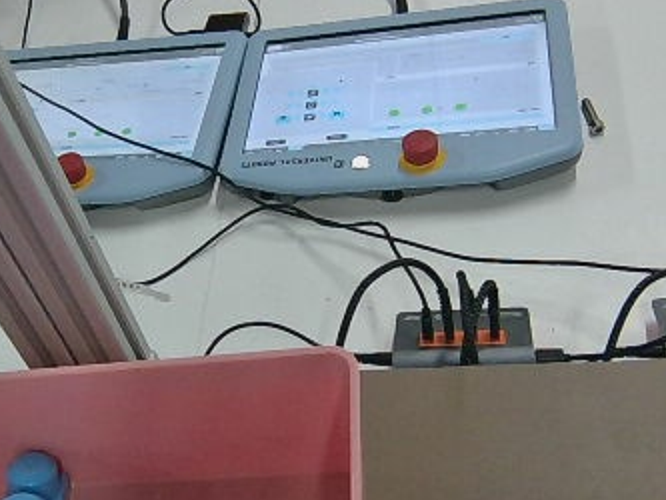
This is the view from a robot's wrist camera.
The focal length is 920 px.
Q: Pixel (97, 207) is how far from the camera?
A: 82.1 cm.
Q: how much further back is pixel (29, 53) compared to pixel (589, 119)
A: 15.6 cm.
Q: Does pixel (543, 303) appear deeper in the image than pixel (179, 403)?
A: Yes.
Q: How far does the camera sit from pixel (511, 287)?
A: 70.5 cm.
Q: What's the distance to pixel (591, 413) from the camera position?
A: 50.3 cm.
